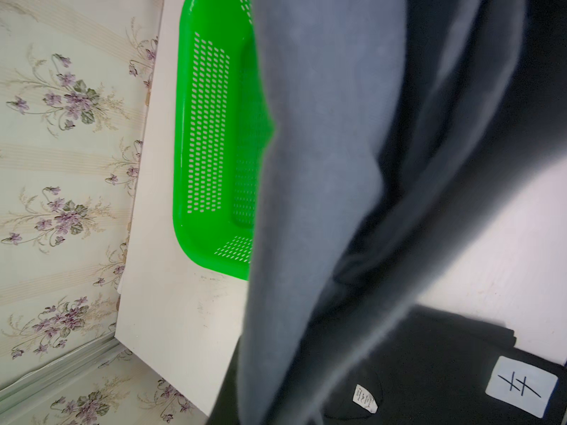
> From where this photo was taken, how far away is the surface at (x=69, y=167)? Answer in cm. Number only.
40.4
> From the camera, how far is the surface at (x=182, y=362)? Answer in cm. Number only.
49.0
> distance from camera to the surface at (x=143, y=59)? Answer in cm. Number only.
46.2
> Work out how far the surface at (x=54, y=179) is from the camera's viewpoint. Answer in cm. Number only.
38.9
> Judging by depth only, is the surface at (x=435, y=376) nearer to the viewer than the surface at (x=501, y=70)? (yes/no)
No
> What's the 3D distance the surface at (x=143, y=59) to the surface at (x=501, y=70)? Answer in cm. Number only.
58.0
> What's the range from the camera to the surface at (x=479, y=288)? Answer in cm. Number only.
31.0
